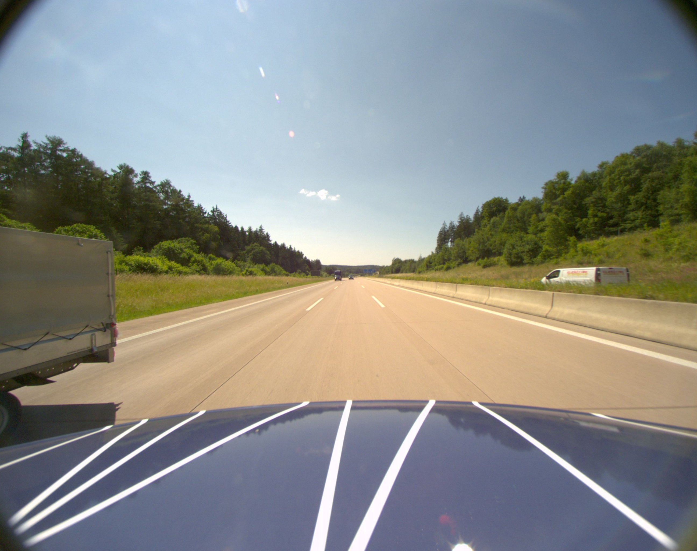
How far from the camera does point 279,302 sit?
624 inches

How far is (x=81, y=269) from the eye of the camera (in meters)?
2.97

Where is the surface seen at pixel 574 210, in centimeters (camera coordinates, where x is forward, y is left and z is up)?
(5065, -4641, 1396)

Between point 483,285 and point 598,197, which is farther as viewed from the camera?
point 598,197

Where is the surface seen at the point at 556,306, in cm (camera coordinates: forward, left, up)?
(745, -629, -87)

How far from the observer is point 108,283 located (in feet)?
10.8

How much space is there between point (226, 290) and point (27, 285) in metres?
22.0

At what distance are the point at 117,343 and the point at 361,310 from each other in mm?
8826

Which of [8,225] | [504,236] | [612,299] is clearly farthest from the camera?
[504,236]

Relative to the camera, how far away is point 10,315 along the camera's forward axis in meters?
2.34

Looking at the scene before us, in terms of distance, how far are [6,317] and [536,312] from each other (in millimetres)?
11165

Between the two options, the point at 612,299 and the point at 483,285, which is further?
the point at 483,285

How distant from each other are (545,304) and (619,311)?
86.2 inches

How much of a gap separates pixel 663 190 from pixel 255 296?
2393 inches

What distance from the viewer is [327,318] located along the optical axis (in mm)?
9416

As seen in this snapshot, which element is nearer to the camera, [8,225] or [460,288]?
[460,288]

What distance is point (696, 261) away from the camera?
23530 mm

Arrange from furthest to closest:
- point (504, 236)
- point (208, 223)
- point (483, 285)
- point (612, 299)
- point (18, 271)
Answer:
point (208, 223), point (504, 236), point (483, 285), point (612, 299), point (18, 271)

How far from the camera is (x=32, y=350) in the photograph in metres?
2.47

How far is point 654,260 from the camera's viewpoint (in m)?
27.4

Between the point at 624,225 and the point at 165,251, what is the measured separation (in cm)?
7981

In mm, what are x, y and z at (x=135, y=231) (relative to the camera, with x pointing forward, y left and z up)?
(56504, 49462, 10791)

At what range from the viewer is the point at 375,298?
16.5 m
